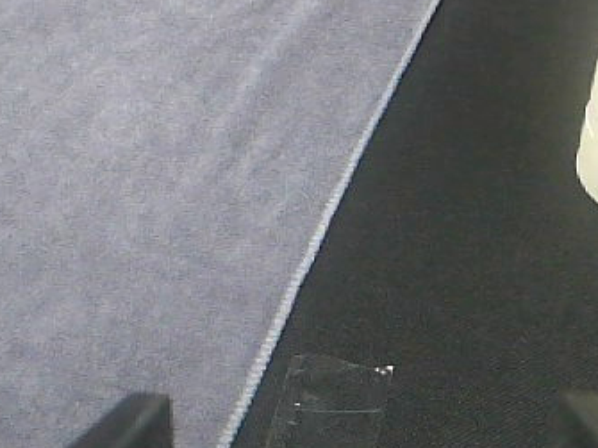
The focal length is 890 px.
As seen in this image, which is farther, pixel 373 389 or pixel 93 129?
pixel 93 129

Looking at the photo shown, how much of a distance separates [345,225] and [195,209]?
2.89 inches

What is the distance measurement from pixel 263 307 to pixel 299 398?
4.8 cm

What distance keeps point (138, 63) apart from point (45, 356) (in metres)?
0.183

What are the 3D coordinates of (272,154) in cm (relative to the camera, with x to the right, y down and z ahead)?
(-1.4, -3.6, 46.0)

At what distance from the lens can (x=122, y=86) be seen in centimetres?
49.0

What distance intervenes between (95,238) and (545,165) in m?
0.226

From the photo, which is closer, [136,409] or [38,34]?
[136,409]

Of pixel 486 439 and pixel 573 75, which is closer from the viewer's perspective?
pixel 486 439

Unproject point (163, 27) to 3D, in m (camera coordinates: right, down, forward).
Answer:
(-0.077, -0.112, 0.518)

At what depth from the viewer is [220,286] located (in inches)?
16.17

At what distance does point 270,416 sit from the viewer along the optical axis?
0.371m

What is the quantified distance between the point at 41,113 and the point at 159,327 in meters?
0.150

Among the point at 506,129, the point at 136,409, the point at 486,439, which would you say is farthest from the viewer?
the point at 506,129

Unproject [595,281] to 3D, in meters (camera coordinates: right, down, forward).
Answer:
(0.138, 0.027, 0.408)

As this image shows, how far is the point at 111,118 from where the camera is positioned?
0.475 m

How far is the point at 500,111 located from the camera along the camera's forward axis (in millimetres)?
475

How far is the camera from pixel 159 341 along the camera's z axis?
15.52 inches

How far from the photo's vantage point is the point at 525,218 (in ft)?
1.414

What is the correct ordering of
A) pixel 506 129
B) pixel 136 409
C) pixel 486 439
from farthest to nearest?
pixel 506 129 > pixel 486 439 > pixel 136 409

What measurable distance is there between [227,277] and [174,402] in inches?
2.55

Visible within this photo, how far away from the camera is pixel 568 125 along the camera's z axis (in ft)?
1.534

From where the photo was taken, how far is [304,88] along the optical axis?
19.22 inches
